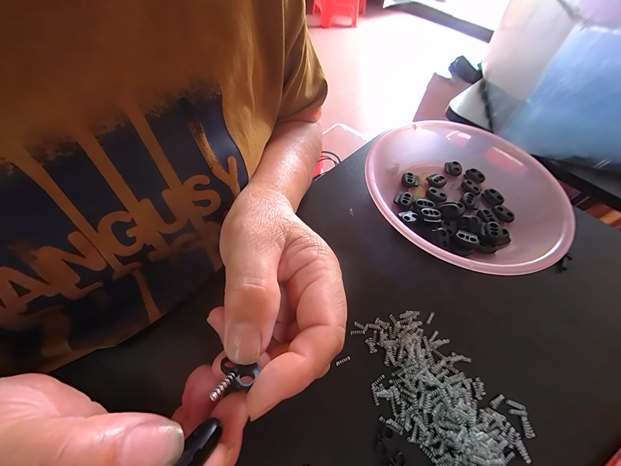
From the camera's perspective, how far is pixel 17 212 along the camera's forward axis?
13.2 cm

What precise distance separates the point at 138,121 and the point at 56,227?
0.073 metres

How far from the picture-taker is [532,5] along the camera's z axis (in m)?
0.352

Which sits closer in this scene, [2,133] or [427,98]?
[2,133]

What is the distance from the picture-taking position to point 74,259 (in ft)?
0.495

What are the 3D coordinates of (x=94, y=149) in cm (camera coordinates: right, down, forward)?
(-11.8, -4.6, 14.3)

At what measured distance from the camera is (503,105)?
372 millimetres

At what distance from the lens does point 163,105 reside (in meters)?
0.153

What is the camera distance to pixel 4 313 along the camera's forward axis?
0.139 m

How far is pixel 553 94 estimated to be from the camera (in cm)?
28.3

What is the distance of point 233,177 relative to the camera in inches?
7.36

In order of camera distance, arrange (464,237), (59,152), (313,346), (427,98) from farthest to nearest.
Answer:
(427,98), (464,237), (59,152), (313,346)

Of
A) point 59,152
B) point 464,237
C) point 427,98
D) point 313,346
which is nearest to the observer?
point 313,346

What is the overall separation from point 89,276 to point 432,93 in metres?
1.438

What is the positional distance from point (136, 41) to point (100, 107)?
3.9cm

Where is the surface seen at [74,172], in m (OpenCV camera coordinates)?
(-0.127, -0.033, 0.141)

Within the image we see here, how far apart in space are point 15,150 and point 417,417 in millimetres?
271

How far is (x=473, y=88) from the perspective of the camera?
18.98 inches

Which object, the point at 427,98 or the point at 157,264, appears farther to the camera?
the point at 427,98

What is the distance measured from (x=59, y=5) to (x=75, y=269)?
0.130 metres

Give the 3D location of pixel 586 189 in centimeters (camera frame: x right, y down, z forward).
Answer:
(35.7, -5.7, 33.8)

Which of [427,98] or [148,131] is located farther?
[427,98]

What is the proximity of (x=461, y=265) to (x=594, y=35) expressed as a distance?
255mm
